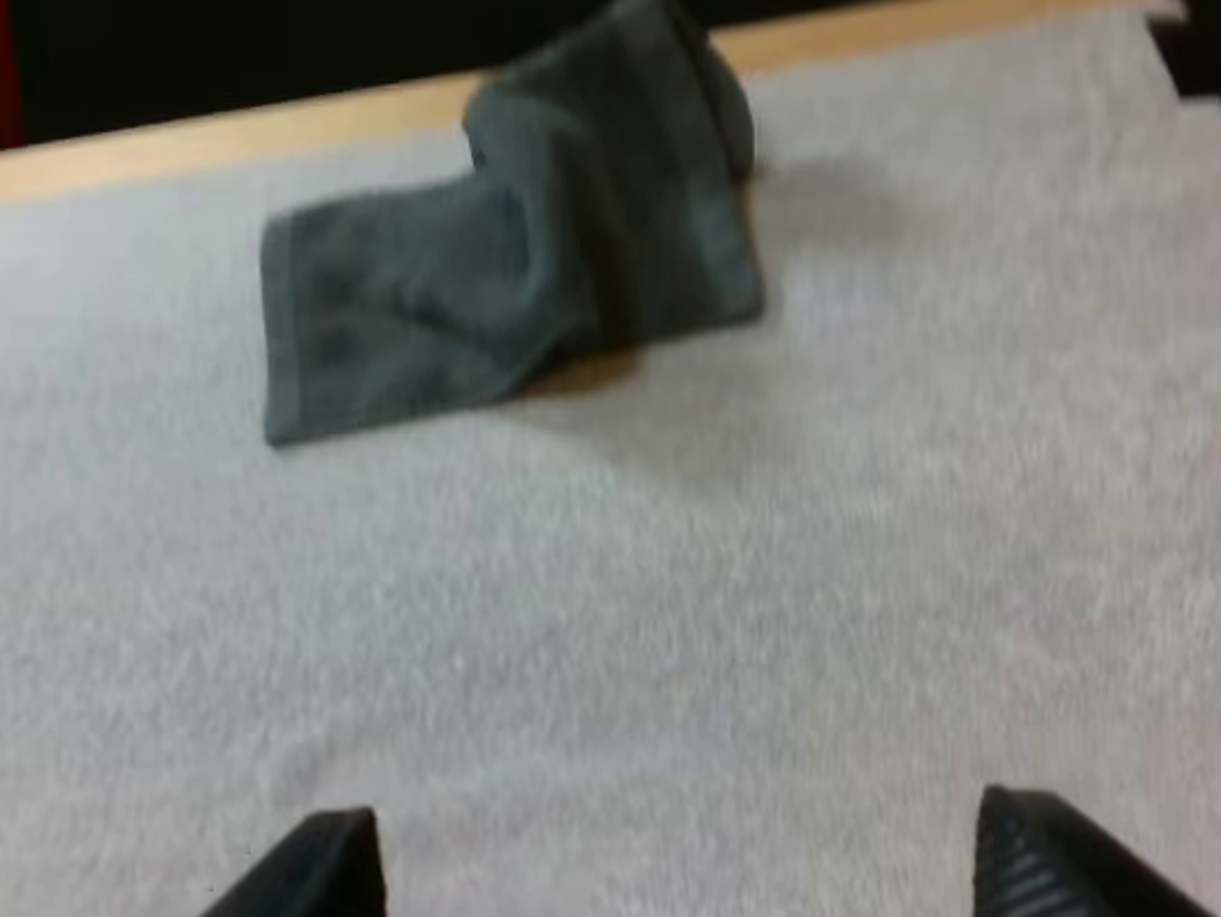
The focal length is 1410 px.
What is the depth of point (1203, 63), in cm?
59.5
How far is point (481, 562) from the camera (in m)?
0.488
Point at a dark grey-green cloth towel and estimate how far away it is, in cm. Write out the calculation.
Position in the image: (593, 233)
Edge pixels: (265, 295), (753, 137)
Span in the image = sqrt((753 - 265)**2 + (295 - 137)**2) = 513 px
Actual span ~ 21.5 cm
Distance = focal length * actual span / span in the image = 1410 * 21.5 / 513 = 59.1 cm
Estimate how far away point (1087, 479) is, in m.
0.446
